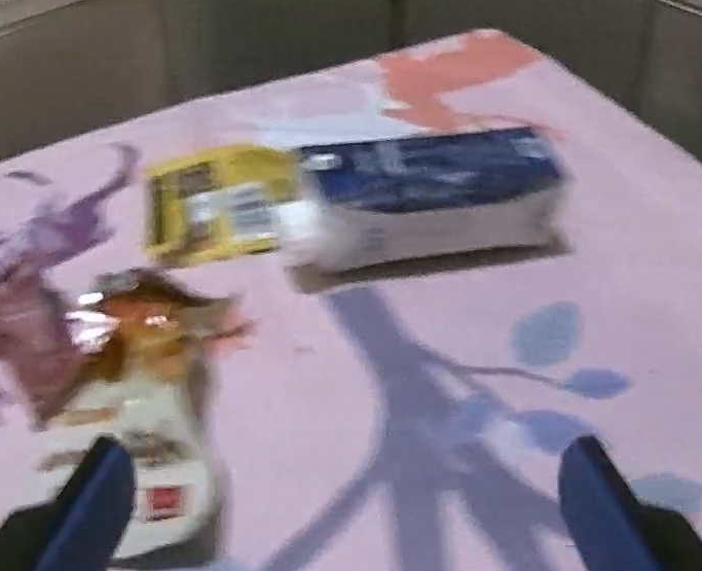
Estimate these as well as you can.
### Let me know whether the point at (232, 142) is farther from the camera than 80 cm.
No.

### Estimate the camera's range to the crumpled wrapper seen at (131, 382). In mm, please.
The camera is 227 mm from the crumpled wrapper seen at (131, 382).

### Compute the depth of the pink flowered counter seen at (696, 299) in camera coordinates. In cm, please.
Close to 27.8 cm.

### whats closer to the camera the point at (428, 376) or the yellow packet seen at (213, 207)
The point at (428, 376), it seems.

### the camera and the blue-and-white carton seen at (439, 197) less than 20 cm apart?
No.

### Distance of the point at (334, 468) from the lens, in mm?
It's 218 mm away.

